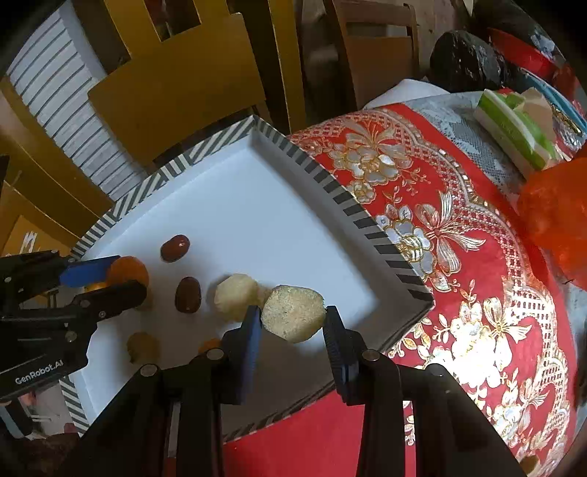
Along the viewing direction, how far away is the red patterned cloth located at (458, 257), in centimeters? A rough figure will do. From the lens, the red patterned cloth located at (458, 257) is about 15 cm away.
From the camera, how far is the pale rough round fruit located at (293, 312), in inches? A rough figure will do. The camera is separated from the pale rough round fruit located at (293, 312) by 4 in.
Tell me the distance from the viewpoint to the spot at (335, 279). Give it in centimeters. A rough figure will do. Seen from the camera, the spot at (335, 279) lies at a depth of 16 cm.
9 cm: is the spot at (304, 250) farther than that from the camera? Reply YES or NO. YES.
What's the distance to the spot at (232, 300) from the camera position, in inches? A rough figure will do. The z-distance from the camera to the spot at (232, 300) is 6 in.
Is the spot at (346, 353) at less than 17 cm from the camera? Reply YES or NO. YES.
